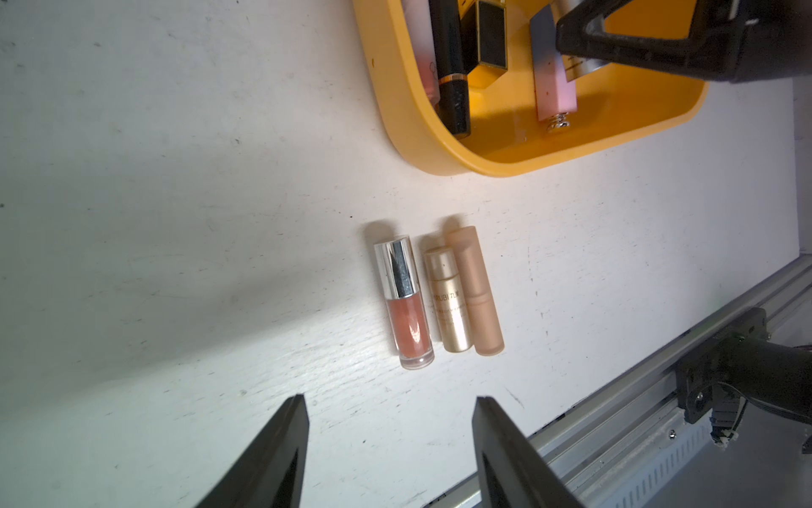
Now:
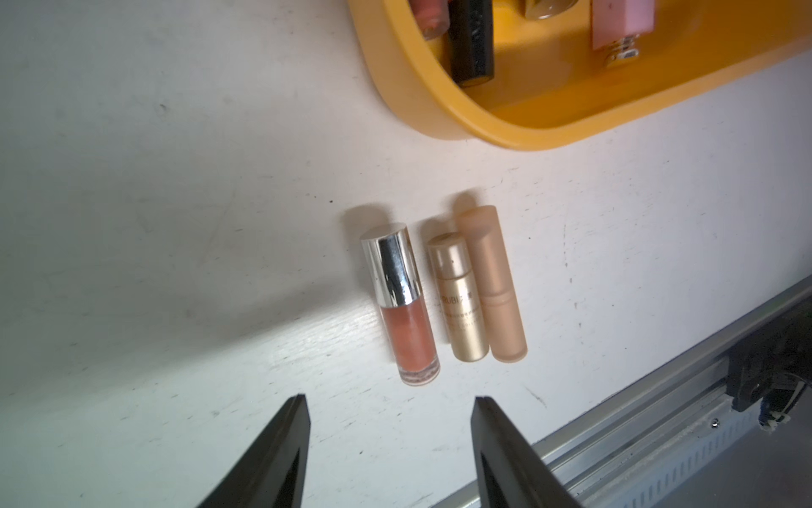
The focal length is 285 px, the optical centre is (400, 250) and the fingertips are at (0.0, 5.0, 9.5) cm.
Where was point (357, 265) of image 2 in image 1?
[369, 268]
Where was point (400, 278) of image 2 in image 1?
[403, 275]
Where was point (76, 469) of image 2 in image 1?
[117, 438]
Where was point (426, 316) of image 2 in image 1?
[422, 309]
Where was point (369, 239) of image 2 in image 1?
[380, 244]
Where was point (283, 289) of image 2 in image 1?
[310, 284]
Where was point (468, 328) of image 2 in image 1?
[455, 322]
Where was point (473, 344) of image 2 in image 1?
[460, 336]
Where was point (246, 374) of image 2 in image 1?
[273, 357]
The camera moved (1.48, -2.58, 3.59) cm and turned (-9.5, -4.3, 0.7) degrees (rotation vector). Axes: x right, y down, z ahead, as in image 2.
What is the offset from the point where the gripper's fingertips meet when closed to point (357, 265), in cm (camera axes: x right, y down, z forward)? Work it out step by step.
Match in image 1: (369, 268)
Lens distortion: small
Without the rotation = (369, 268) rotated by (9.5, 4.3, -0.7) degrees = (390, 221)
Shift in y = 221 − 265 = -44 px
Pixels from centre = 221 − 250 = -29 px
Depth = (focal length × move down − pixels from centre × move ahead) ÷ shift = (285 × (-2.58) − (-29) × 3.59) ÷ (-44) = (-735.3 − (-104.11)) ÷ (-44) = -631.19 ÷ (-44) = 14.3 cm
Right of the camera = (x − centre x) × depth ÷ focal length = (357 − 400) × 14.3 ÷ 285 = -2.2 cm
Down from the camera = (y − centre y) × depth ÷ focal length = (265 − 250) × 14.3 ÷ 285 = 0.8 cm
Offset = (right, down, depth) − fingertips = (-2.2, 0.8, 14.3) − (0.0, 5.0, 9.5) = (-2.2, -4.2, 4.8) cm
Between the fingers? no
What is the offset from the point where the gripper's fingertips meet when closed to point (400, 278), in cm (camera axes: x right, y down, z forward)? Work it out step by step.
Match in image 1: (403, 275)
Lens distortion: small
Without the rotation = (403, 275) rotated by (9.5, 4.3, -0.7) degrees = (425, 227)
Shift in y = 227 − 278 = -51 px
Pixels from centre = 227 − 250 = -23 px
Depth = (focal length × move down − pixels from centre × move ahead) ÷ shift = (285 × (-2.58) − (-23) × 3.59) ÷ (-51) = (-735.3 − (-82.57)) ÷ (-51) = -652.73 ÷ (-51) = 12.8 cm
Right of the camera = (x − centre x) × depth ÷ focal length = (400 − 400) × 12.8 ÷ 285 = 0.0 cm
Down from the camera = (y − centre y) × depth ÷ focal length = (278 − 250) × 12.8 ÷ 285 = 1.3 cm
Offset = (right, down, depth) − fingertips = (0.0, 1.3, 12.8) − (0.0, 5.0, 9.5) = (0.0, -3.7, 3.3) cm
Between the fingers? no
